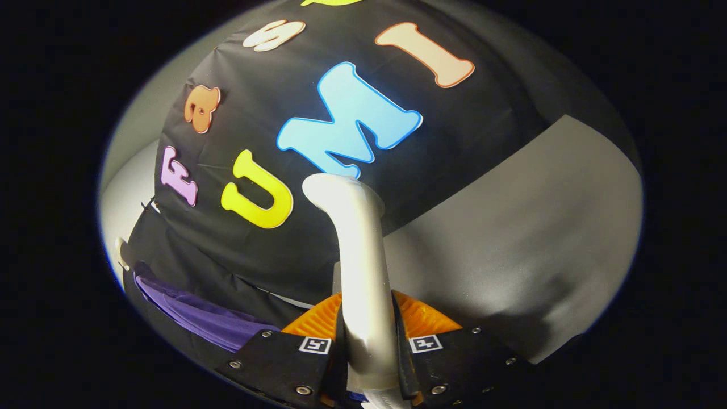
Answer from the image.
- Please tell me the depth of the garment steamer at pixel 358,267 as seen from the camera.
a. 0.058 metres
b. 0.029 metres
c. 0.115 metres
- c
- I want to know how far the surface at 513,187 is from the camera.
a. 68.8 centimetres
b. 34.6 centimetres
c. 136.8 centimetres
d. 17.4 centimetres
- d
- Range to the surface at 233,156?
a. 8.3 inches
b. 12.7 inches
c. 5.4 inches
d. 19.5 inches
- d
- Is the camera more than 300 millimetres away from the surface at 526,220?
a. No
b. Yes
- a
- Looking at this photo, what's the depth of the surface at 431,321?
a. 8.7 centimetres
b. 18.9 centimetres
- a
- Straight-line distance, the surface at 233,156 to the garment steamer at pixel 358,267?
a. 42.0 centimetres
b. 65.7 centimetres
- b
